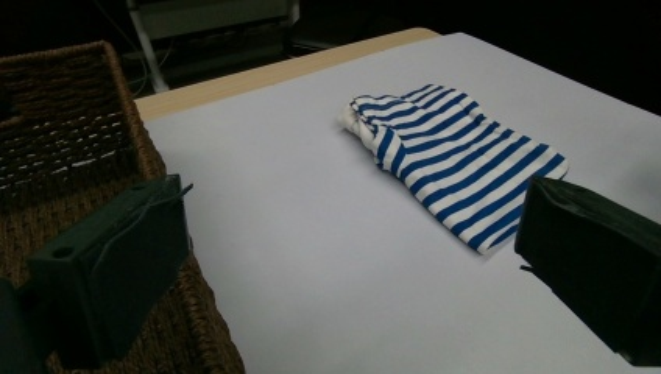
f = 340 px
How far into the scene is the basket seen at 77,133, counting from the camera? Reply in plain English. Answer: In this image, the depth of the basket seen at 77,133 is roughly 12.8 inches.
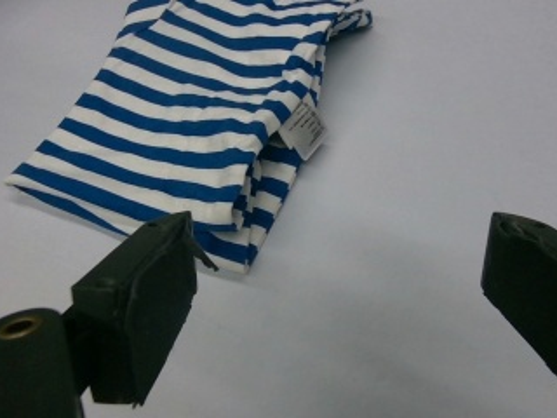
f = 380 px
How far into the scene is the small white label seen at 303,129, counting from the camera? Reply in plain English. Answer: In this image, the depth of the small white label seen at 303,129 is roughly 7.8 inches.
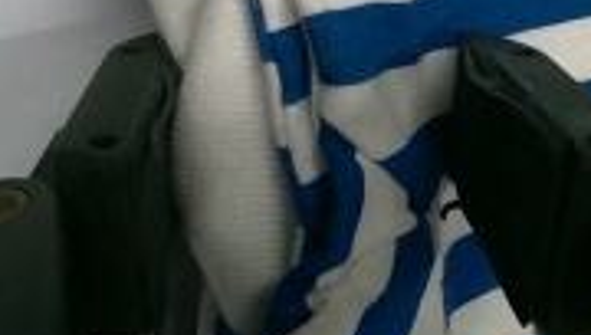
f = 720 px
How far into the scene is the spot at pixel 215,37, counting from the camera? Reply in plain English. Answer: In this image, the depth of the spot at pixel 215,37 is roughly 3.0 inches.
